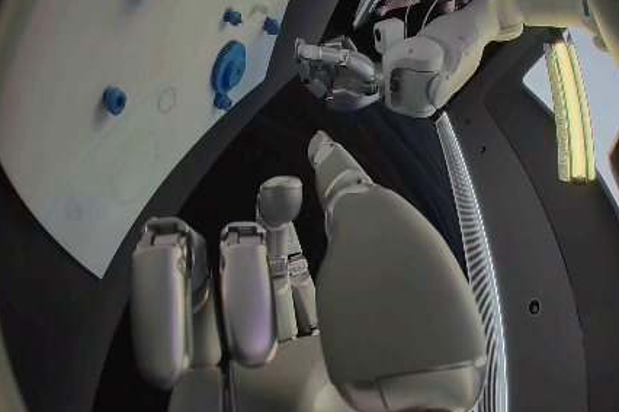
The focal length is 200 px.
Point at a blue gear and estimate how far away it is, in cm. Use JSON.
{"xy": [228, 68], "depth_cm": 20.1}
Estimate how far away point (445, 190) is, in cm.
183.5
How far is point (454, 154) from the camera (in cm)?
223.9
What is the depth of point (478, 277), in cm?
132.9
